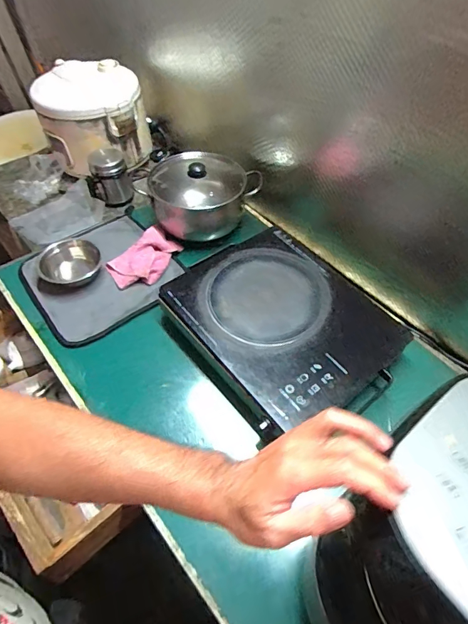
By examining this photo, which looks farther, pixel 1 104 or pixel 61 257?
pixel 1 104

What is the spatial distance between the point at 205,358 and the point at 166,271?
0.885ft

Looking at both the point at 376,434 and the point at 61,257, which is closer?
the point at 376,434

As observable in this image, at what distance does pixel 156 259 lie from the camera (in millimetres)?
918

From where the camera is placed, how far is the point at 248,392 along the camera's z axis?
66.7cm

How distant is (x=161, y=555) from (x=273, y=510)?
120.3 centimetres

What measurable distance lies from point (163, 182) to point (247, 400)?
61.2cm

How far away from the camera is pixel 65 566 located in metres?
0.709

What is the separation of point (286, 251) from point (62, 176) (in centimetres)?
66.9

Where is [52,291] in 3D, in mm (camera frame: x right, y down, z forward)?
(-383, -48, 912)

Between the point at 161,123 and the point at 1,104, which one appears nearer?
the point at 161,123

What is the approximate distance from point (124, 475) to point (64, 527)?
1.703 feet

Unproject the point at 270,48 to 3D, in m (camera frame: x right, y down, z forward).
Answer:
(0.071, -0.501, 0.747)

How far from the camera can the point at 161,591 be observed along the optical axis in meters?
1.281

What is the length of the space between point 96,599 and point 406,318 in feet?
3.959

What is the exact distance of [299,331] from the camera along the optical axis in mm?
734

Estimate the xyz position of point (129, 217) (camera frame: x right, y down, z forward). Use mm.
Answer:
(-256, -238, 1035)

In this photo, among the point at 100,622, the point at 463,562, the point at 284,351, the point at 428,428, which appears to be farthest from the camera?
the point at 100,622

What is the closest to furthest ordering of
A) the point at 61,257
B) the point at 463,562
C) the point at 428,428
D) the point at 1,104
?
the point at 463,562 → the point at 428,428 → the point at 61,257 → the point at 1,104

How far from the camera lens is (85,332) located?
2.747 ft

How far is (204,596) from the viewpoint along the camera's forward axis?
574 millimetres

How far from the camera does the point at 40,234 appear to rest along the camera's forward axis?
1.041 meters

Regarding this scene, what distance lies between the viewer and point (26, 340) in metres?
0.967
